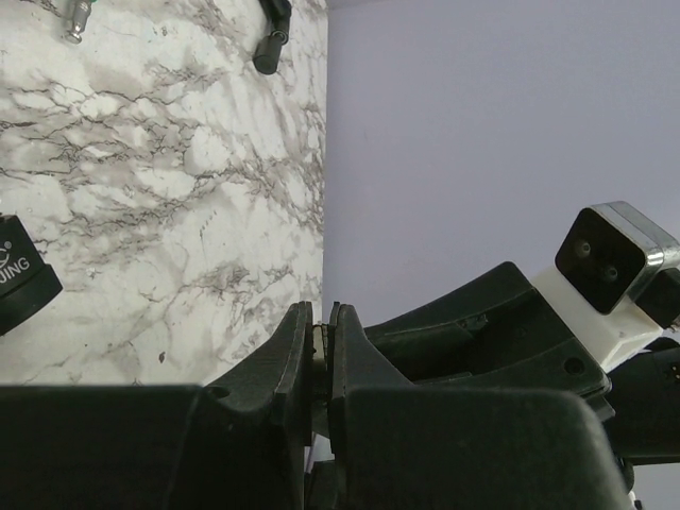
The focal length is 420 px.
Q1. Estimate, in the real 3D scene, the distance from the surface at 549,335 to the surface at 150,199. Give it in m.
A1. about 0.30 m

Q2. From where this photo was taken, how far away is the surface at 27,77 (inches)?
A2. about 9 in

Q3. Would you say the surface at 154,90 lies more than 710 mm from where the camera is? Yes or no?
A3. no

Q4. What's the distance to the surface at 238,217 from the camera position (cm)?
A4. about 48 cm

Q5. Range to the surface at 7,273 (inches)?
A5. about 8 in

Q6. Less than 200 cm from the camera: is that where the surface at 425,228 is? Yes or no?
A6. yes

